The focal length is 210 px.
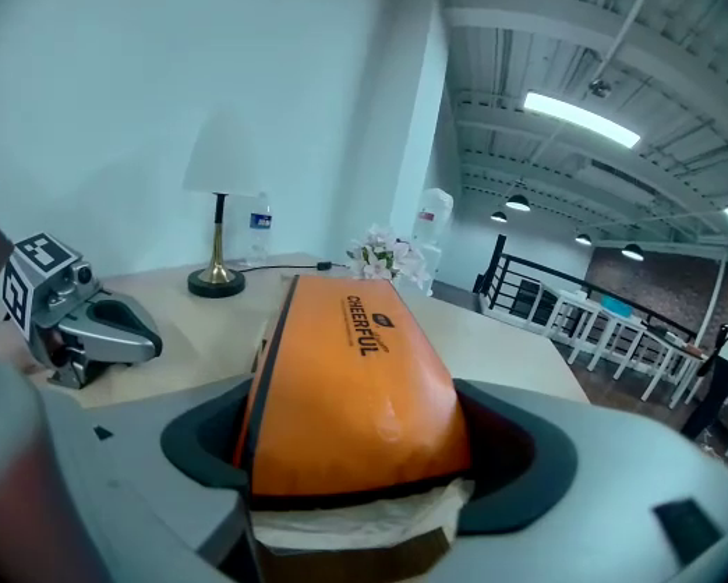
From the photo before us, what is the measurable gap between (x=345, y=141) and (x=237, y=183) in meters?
0.762

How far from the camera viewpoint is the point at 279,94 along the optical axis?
501 millimetres

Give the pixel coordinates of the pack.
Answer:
(354, 384)

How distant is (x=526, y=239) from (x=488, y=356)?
5315 millimetres

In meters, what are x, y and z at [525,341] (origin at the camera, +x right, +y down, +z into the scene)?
(0.461, 0.149, 0.518)

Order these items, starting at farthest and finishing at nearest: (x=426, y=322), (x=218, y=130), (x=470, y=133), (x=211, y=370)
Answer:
1. (x=470, y=133)
2. (x=426, y=322)
3. (x=218, y=130)
4. (x=211, y=370)

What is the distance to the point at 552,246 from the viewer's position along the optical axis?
3896 millimetres

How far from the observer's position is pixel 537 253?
4.086 meters

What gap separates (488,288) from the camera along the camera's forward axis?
356.2cm

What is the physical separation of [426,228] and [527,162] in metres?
3.665

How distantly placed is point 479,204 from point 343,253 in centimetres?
474.0

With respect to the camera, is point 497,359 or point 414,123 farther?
point 414,123

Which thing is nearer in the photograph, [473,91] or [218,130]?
[218,130]

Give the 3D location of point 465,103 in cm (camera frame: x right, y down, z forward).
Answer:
(143.0, -260.5, 214.6)

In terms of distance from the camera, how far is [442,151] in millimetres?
2524

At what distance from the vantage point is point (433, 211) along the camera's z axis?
1559 mm

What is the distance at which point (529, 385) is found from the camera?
33.2 centimetres

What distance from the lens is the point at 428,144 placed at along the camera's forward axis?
120.5 centimetres
